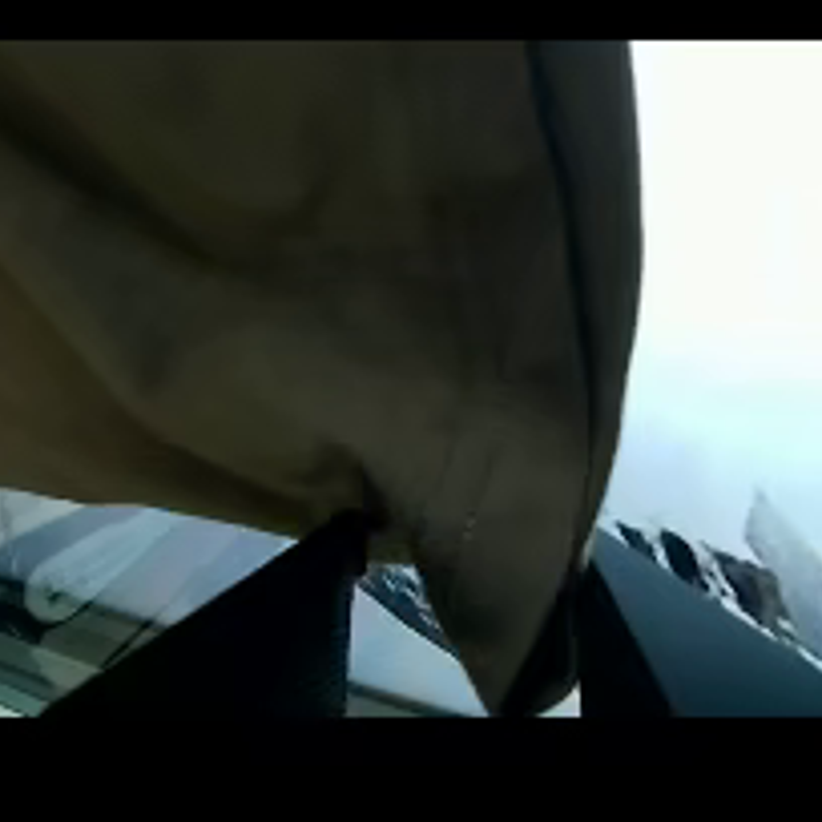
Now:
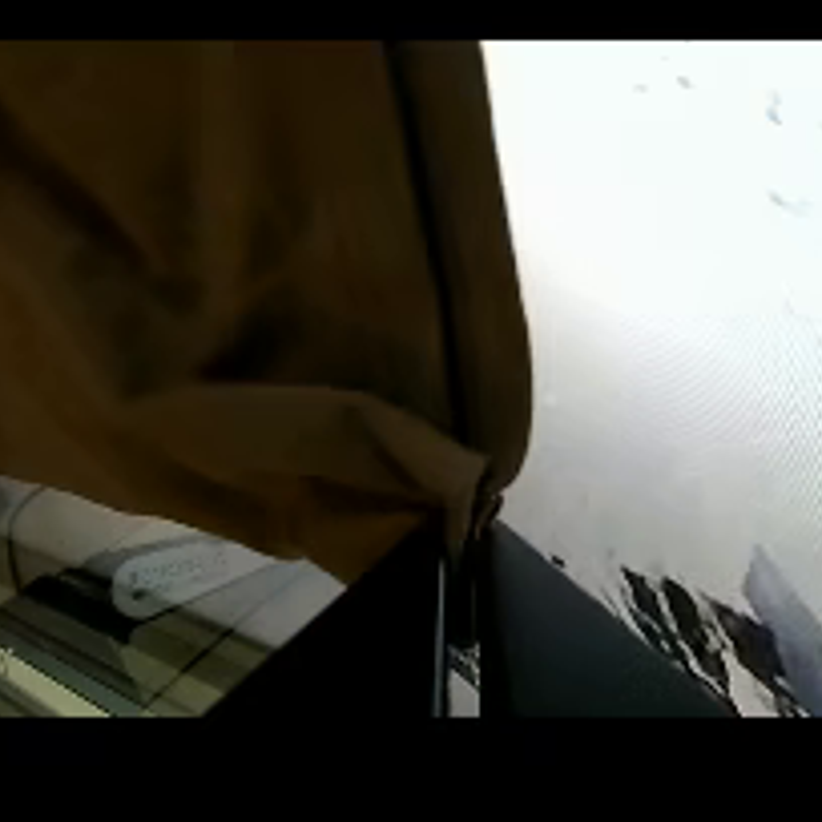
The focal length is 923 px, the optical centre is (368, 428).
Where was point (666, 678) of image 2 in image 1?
on the gripper
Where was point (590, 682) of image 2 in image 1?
on the gripper
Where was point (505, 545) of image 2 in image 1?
on the gripper
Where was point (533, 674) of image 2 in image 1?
on the gripper
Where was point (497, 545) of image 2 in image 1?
on the gripper
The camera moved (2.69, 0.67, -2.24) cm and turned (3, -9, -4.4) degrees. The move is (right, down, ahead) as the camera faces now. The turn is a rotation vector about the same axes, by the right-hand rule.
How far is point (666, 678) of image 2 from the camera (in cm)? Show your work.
Match in image 1: it moves with the camera, so can't triangulate
Depth by eye ≈ 10.5 cm
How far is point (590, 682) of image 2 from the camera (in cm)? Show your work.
Match in image 1: it moves with the camera, so can't triangulate
Depth by eye ≈ 10.4 cm
